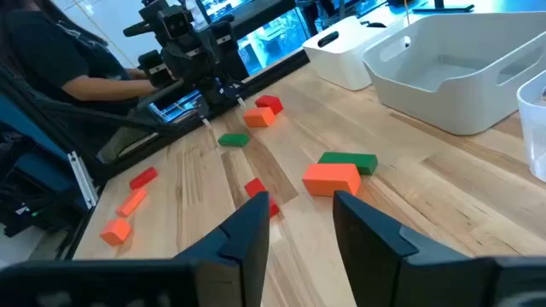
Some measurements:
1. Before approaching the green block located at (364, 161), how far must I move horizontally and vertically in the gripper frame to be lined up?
It's 9.7 centimeters right and 7.2 centimeters down.
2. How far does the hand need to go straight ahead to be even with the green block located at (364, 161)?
Estimated 22.0 centimeters.
